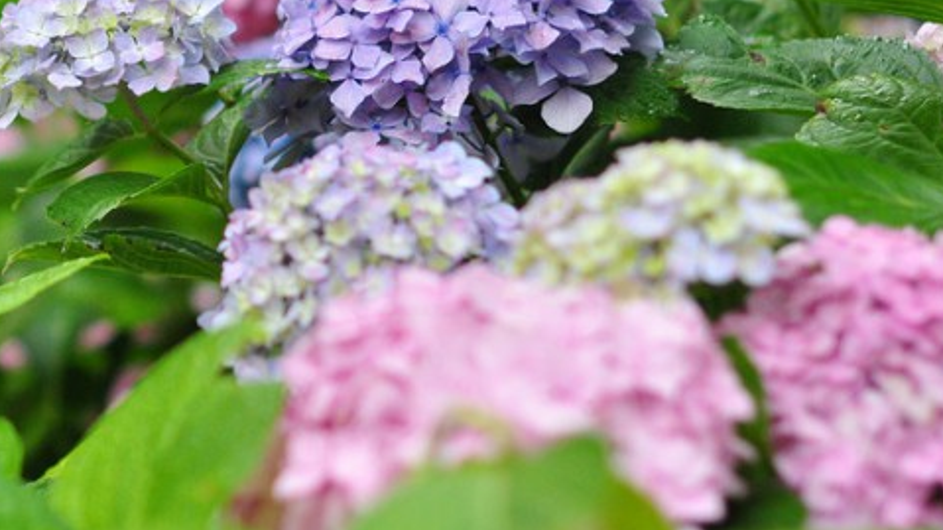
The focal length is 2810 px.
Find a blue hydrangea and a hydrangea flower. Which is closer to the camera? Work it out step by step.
Blue hydrangea: pixel (455, 18), depth ≈ 113.4 cm
Hydrangea flower: pixel (502, 393), depth ≈ 88.3 cm
Comparison: 88.3 < 113.4
Answer: hydrangea flower
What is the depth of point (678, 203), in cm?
95.5
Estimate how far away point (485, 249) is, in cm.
102.0
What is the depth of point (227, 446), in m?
0.95
